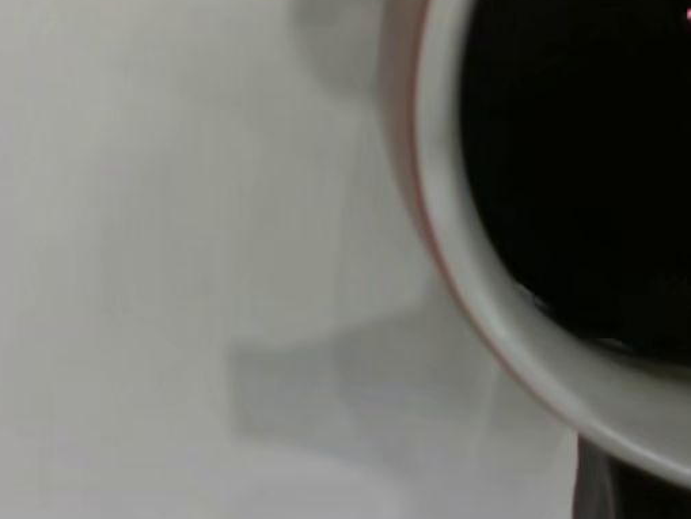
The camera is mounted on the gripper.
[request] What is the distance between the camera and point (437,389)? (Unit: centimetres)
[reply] about 19.9 cm
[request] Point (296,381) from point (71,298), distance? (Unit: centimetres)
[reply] about 5.8 cm
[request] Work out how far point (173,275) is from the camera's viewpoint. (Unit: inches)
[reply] about 7.9 in
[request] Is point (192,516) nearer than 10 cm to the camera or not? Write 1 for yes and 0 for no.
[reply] 0
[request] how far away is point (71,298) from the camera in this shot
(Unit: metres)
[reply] about 0.205 m
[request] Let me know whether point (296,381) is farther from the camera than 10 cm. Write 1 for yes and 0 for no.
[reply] 1
